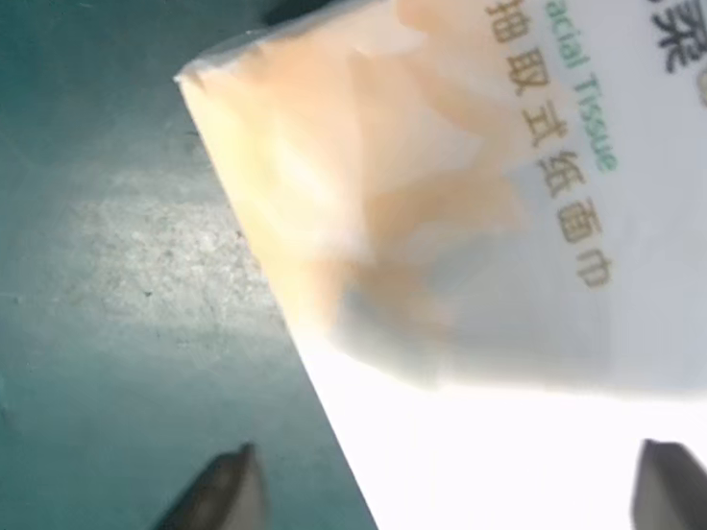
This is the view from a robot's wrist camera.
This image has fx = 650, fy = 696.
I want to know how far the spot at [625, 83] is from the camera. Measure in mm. 97
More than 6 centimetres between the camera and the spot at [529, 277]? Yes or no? yes
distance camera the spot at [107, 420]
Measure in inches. 7.8
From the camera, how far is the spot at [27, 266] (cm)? 18.3
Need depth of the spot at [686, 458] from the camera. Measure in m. 0.092
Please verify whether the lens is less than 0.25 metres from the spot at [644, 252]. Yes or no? yes
